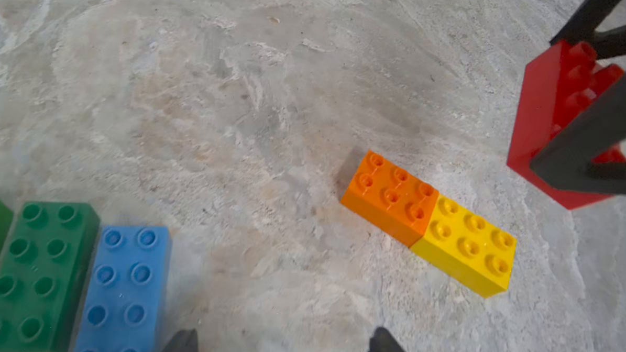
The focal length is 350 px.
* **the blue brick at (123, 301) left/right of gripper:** left
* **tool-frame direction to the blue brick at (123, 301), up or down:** down
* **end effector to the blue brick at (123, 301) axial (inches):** 1.8
